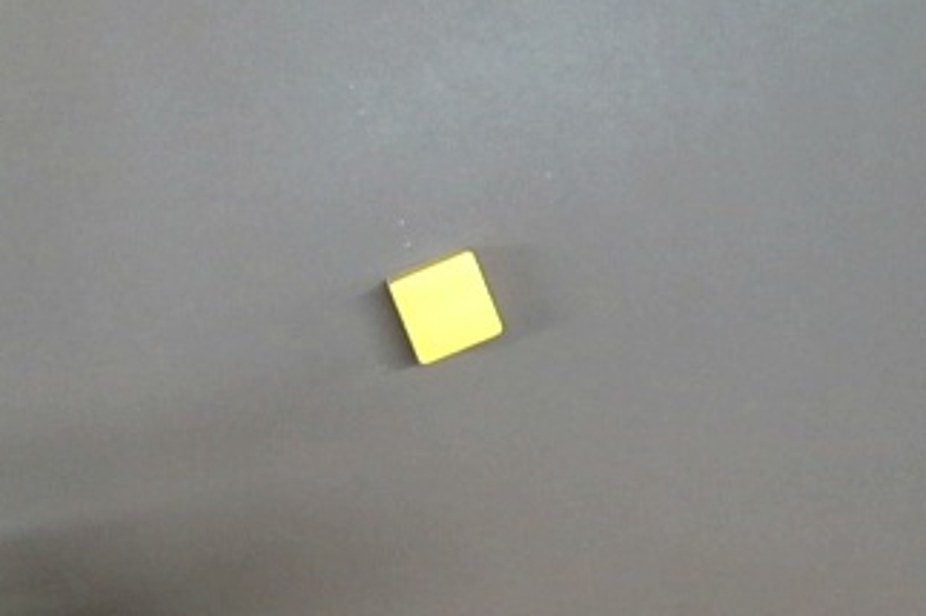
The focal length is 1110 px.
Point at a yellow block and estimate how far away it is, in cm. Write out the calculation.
Pixel: (445, 305)
Opposite edges: (428, 263), (464, 351)
Size in the image = √((464 - 428)² + (351 - 263)²) = 95 px
Real size ≈ 5.6 cm
Depth = focal length × real size / size in the image = 1110 × 5.6 / 95 = 65.4 cm
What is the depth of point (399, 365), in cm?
67.2
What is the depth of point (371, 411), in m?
0.68
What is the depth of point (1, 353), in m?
0.66
